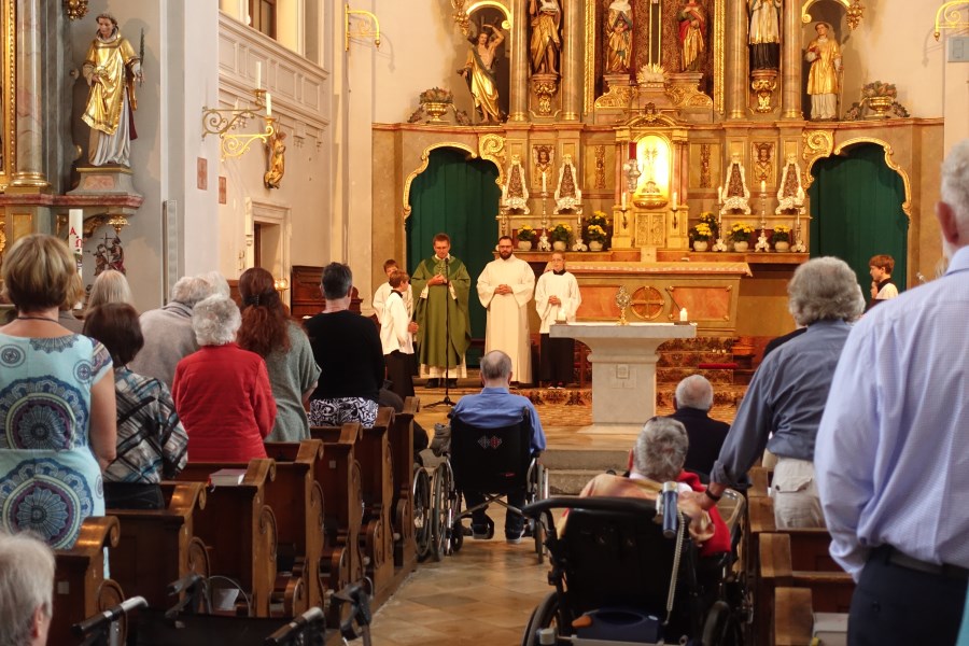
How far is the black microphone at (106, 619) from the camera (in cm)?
297.7
